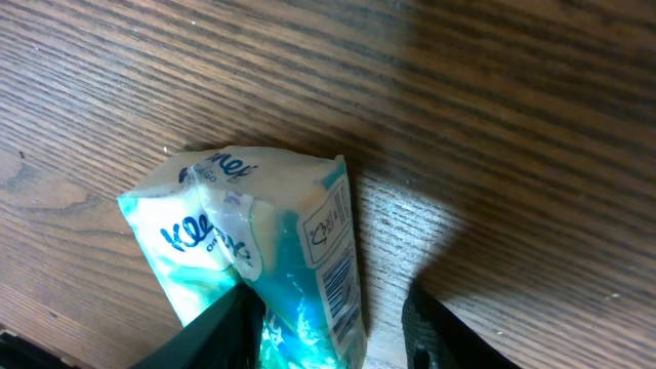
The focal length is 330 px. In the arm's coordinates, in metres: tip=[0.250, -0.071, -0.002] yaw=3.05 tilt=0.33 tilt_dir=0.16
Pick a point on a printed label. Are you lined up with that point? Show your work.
Printed label: pixel (326, 224)
Spot straight below the gripper: (325, 303)
Offset right in the image ≈ 0.003 m
Offset up in the image ≈ 0.033 m
Image right, in the arm's axes = (cos(yaw), sin(yaw)) = (cos(3.05), sin(3.05)) = (-0.996, 0.091)
Image up, in the arm's axes = (-sin(yaw), cos(yaw)) = (-0.091, -0.996)
Move = offset right * image right + offset up * image up = 0.003 * (-0.996, 0.091) + 0.033 * (-0.091, -0.996) = (-0.006, -0.033) m
Target = tip + move = (0.250, -0.071) + (-0.006, -0.033) = (0.244, -0.104) m
Length of the move = sqrt((-0.006)^2 + (-0.033)^2) = 0.034 m
Lined up (within 0.02 m)? 0.034 >= 0.02, so no
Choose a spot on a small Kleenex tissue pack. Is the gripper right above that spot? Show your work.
Small Kleenex tissue pack: pixel (238, 210)
Spot straight below the gripper: (325, 303)
Offset right in the image ≈ -0.014 m
Offset up in the image ≈ 0.039 m
Image right, in the arm's axes = (cos(yaw), sin(yaw)) = (cos(3.05), sin(3.05)) = (-0.996, 0.091)
Image up, in the arm's axes = (-sin(yaw), cos(yaw)) = (-0.091, -0.996)
Move = offset right * image right + offset up * image up = -0.014 * (-0.996, 0.091) + 0.039 * (-0.091, -0.996) = (0.010, -0.040) m
Target = tip + move = (0.250, -0.071) + (0.010, -0.040) = (0.260, -0.111) m
Length of the move = sqrt(0.010^2 + (-0.040)^2) = 0.041 m
Lined up (within 0.02 m)? 0.041 >= 0.02, so no
